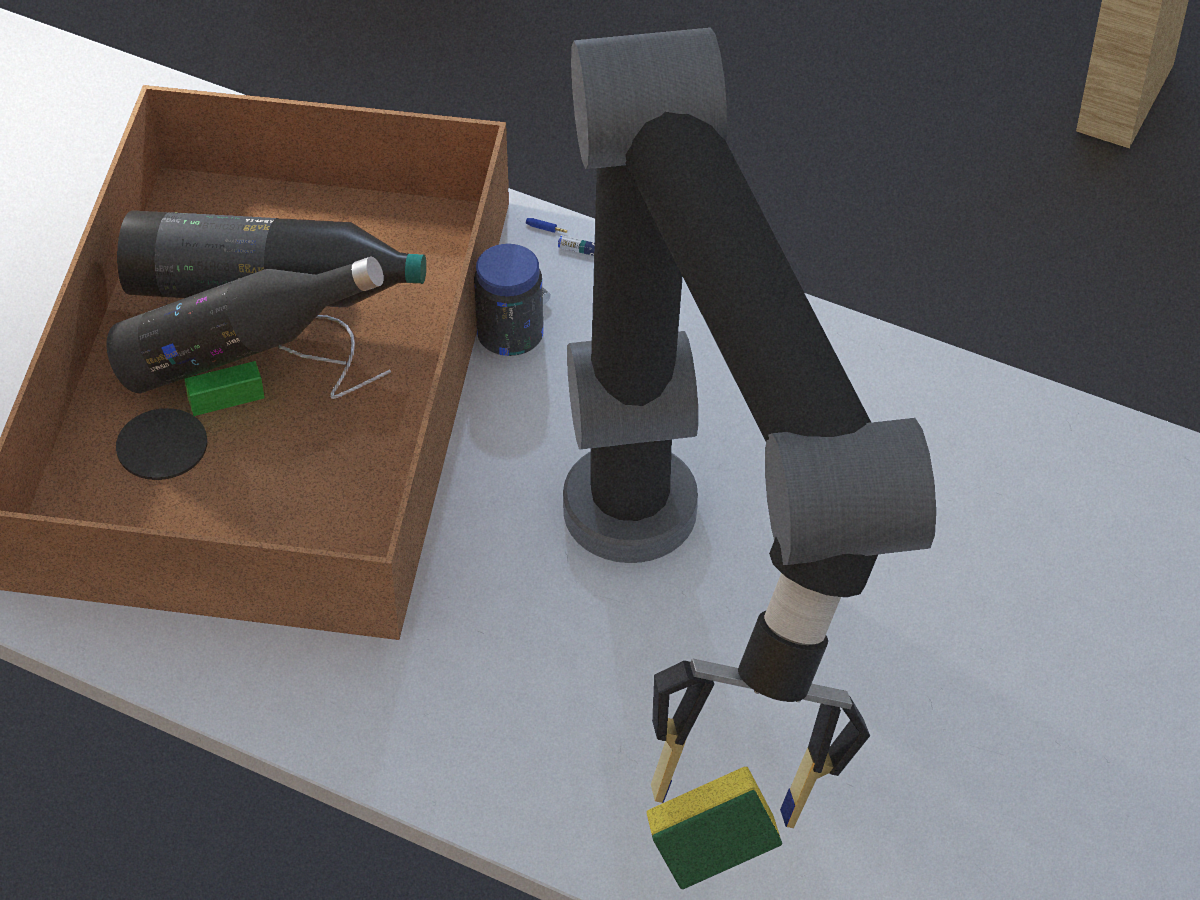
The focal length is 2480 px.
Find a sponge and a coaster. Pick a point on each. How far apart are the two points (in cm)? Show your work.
Sponge: at (713, 828), depth ≈ 196.8 cm
Coaster: at (161, 444), depth ≈ 250.6 cm
Gap in the image plane ≈ 61.5 cm
Depth gap = 250.6 - 196.8 = 53.8 cm
Total distance = sqrt(gap in the image plane^2 + depth gap^2) = sqrt(61.5^2 + 53.8^2) = 81.7 cm
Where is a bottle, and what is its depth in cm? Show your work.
Position in the image: (228, 323)
Edge pixels: (233, 281), (258, 352)
Size in the image = sqrt((258 - 233)^2 + (352 - 281)^2) = 75 px
True size ≈ 7.4 cm
Distance from the camera = focal length * true size / size in the image = 2480 * 7.4 / 75 = 244.7 cm
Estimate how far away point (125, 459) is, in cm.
249.3
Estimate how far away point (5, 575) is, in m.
2.376
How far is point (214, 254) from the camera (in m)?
2.523
